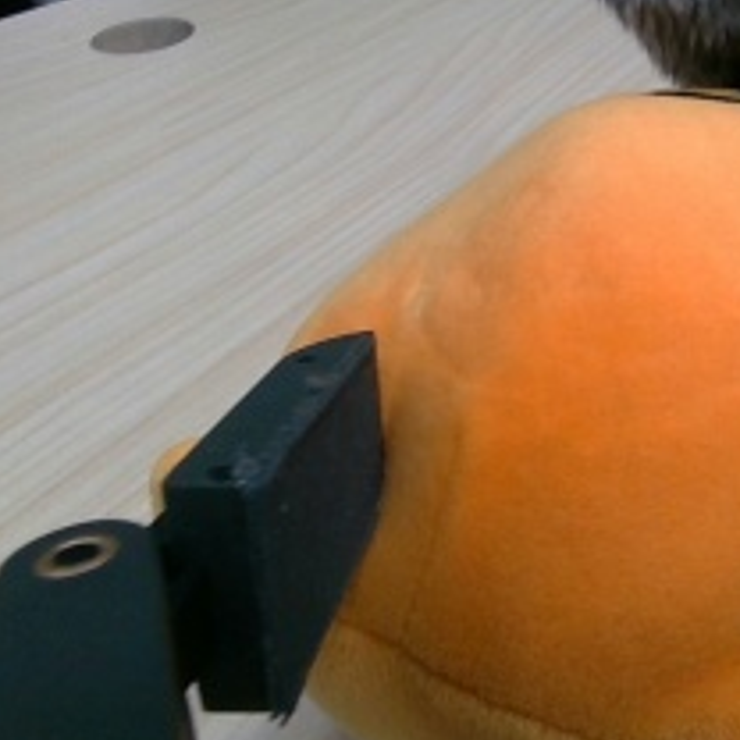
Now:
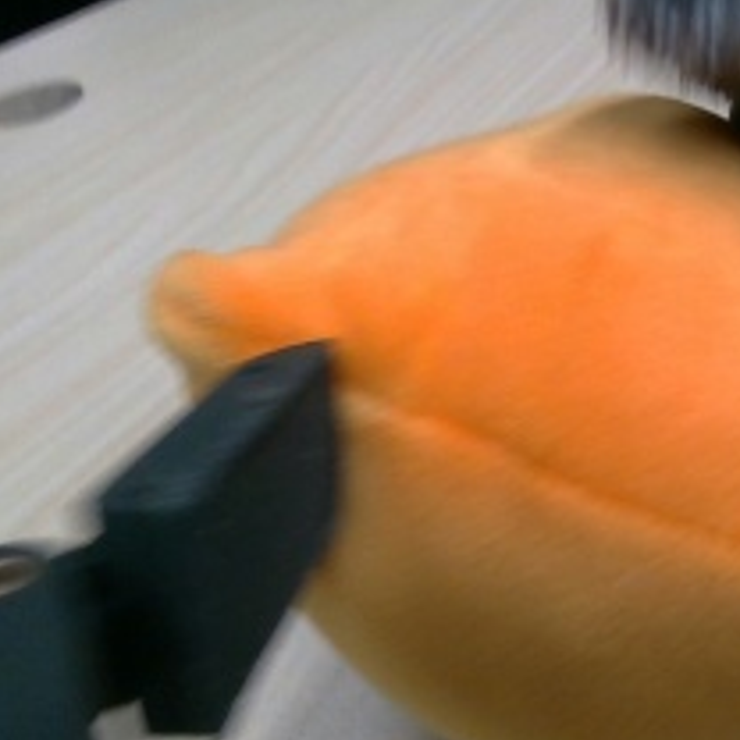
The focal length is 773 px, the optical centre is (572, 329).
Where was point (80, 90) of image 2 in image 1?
[191, 27]
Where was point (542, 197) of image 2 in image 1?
moved
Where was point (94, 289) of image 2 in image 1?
[210, 209]
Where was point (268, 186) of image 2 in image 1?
[379, 132]
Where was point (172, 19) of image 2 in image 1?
out of view
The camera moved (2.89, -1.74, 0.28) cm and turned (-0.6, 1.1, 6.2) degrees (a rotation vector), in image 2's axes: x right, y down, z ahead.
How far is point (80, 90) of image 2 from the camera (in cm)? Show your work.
Same point in image 1: (191, 27)
Lens distortion: small
Corrected for the turn = (191, 27) rotated by (0.6, -1.1, -6.2) degrees = (139, 59)
Shift in x = 139 - 80 = 59 px
Pixels from centre = 139 - 572 = -433 px
Depth = (focal length · move right - pixels from centre · move ahead) / shift = (773 · 2.89 - (-433) · 0.28) / 59 = (2233.97 - (-121.24)) / 59 = 2355.21 / 59 = 39.9 cm
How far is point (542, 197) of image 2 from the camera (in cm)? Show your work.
Same point in image 1: it moved, so can't triangulate
Estimated depth ≈ 9.5 cm
